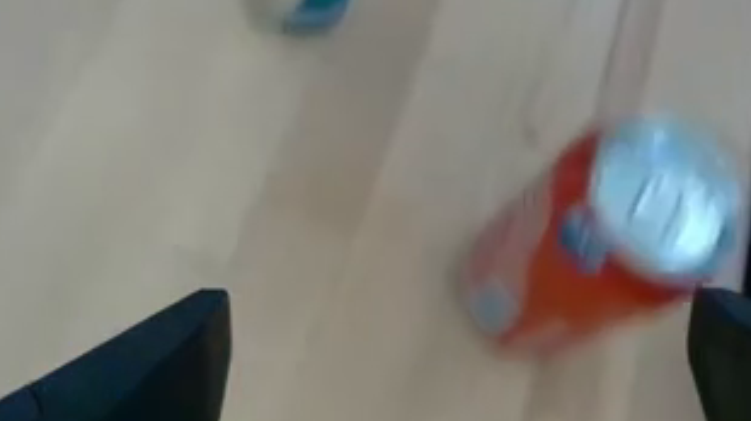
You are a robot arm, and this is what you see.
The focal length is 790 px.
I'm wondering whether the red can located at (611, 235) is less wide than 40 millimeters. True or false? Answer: False
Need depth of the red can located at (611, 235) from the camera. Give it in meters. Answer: 0.239
